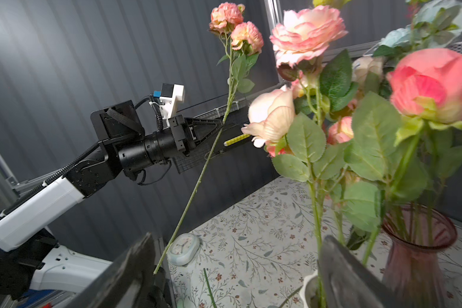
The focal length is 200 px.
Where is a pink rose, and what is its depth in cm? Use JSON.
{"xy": [310, 29], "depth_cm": 18.6}
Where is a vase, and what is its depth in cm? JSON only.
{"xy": [413, 277], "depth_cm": 33.8}
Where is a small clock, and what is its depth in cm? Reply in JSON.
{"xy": [184, 247], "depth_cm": 68.3}
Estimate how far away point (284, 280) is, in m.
0.525
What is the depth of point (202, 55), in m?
0.764
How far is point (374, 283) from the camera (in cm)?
6.7
